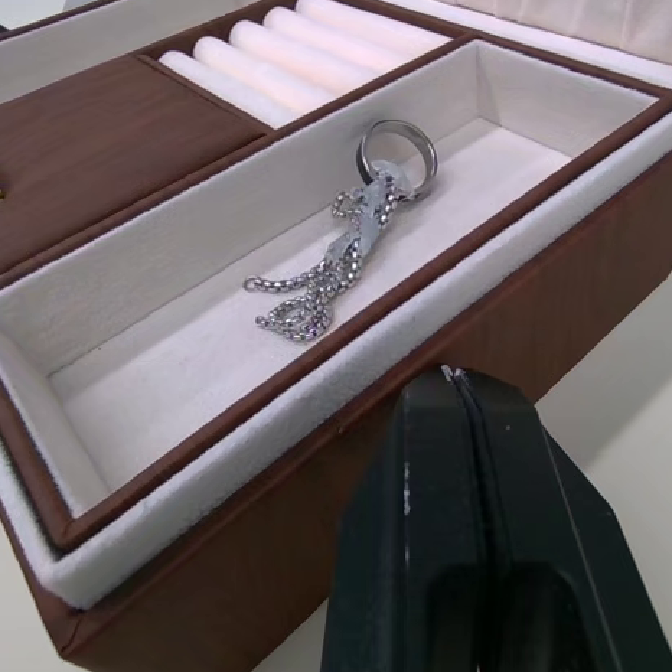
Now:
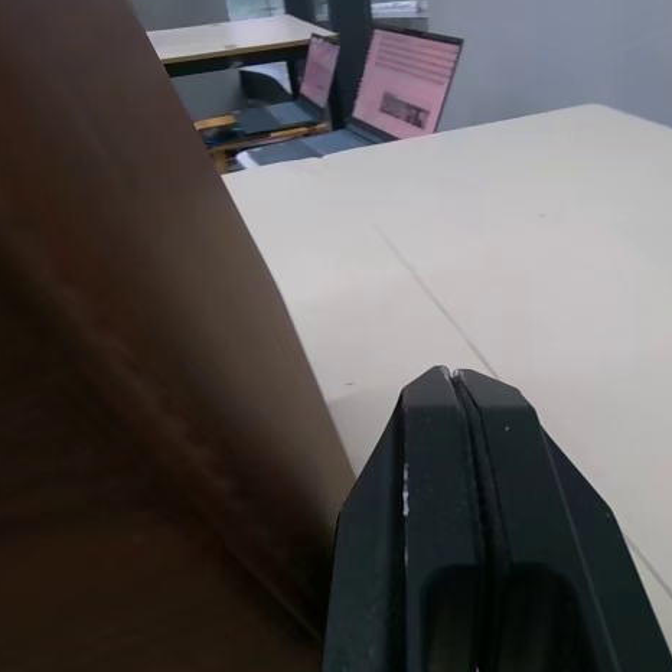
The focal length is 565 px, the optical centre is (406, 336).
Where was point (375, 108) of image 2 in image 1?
out of view
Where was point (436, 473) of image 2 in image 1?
on the gripper
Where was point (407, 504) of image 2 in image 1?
on the gripper
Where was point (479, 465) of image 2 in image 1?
on the gripper
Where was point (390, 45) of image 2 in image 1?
out of view
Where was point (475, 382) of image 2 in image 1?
on the gripper
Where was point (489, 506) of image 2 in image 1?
on the gripper
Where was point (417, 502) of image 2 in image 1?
on the gripper
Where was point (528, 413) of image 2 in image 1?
on the gripper
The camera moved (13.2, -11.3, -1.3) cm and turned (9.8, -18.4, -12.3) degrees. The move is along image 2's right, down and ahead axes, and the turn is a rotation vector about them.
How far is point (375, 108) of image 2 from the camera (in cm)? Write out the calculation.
Match in image 1: out of view, so can't triangulate
Depth ~ 109.7 cm
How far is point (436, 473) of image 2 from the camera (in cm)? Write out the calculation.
Match in image 1: it moves with the camera, so can't triangulate
Depth ~ 6.4 cm
